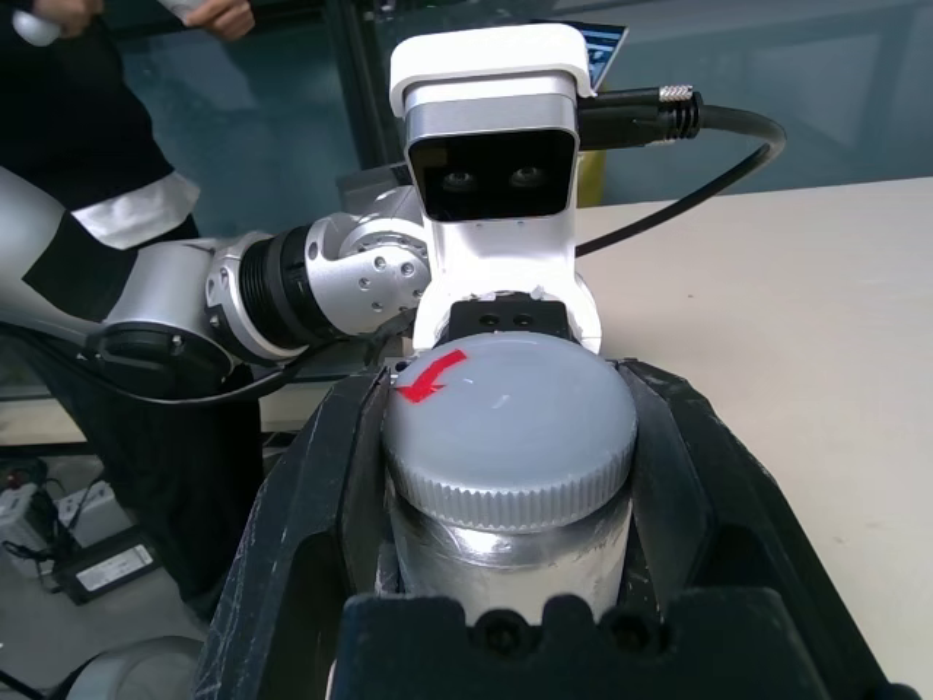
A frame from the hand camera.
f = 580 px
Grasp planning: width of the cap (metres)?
about 0.05 meters
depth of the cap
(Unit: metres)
about 0.11 meters
